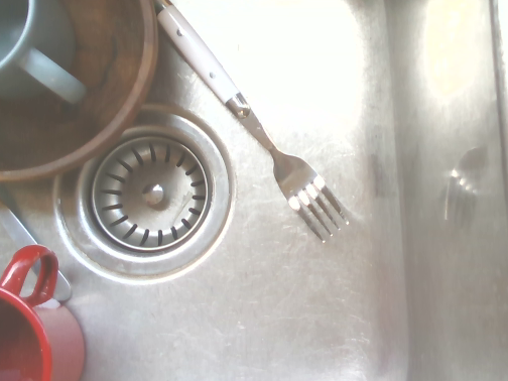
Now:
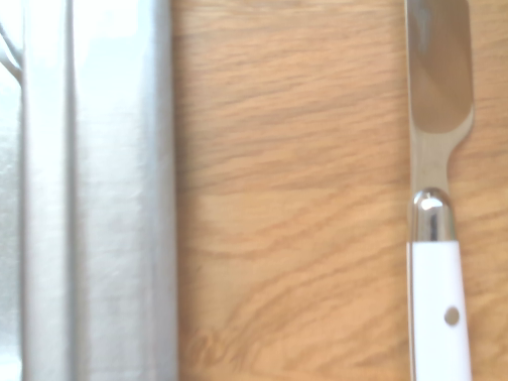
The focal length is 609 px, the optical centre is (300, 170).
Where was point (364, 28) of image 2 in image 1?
out of view
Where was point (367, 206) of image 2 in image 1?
out of view
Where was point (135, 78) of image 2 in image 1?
out of view
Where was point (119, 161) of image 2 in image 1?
out of view
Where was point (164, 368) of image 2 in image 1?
out of view
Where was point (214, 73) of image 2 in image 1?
out of view
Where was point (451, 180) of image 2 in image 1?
out of view
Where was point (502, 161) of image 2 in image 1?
out of view
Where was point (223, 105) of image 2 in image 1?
out of view
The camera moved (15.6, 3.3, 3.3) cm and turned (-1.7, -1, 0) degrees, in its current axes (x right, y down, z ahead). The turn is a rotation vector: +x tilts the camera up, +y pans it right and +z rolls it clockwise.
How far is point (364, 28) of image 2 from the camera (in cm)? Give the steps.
Match in image 1: out of view, so can't triangulate
Estimated depth ≈ 17.3 cm
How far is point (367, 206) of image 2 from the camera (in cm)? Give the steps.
Match in image 1: out of view, so can't triangulate
Estimated depth ≈ 17.1 cm
